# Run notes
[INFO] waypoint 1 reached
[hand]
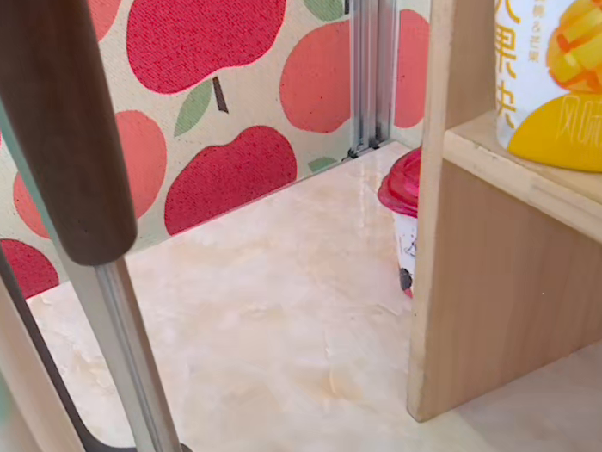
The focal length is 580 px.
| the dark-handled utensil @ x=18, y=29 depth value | 0.09 m. |
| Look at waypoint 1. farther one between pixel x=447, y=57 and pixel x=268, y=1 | Pixel x=268, y=1. |
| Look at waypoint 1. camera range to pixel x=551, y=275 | 0.44 m. |
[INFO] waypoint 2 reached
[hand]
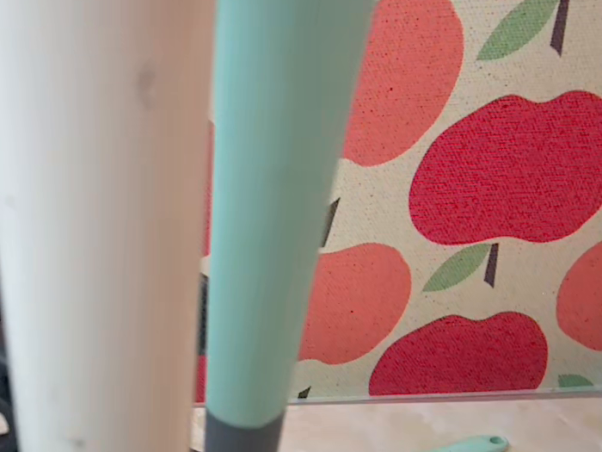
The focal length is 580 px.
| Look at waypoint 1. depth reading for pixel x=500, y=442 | 0.44 m. |
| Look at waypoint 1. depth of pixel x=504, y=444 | 0.44 m. |
